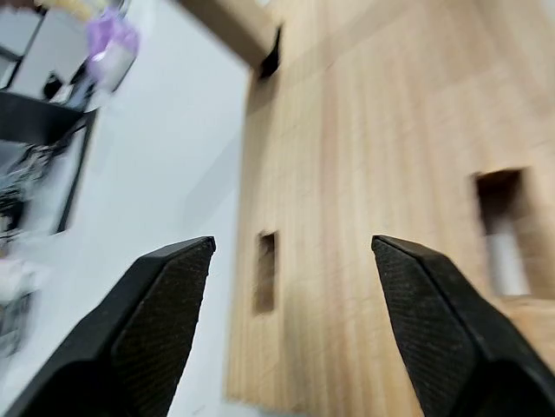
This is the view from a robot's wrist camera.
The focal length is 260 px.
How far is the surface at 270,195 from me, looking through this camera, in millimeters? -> Around 161 millimeters
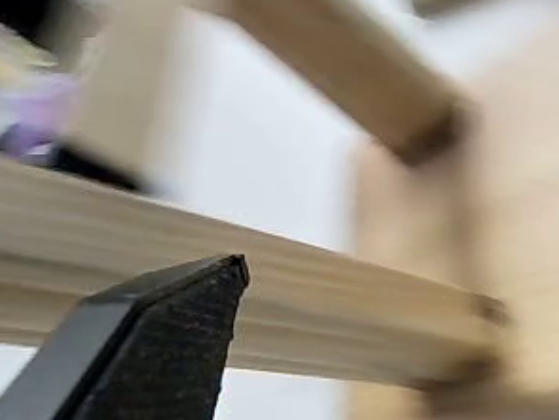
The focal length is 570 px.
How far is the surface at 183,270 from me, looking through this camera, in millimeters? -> Around 92 millimeters
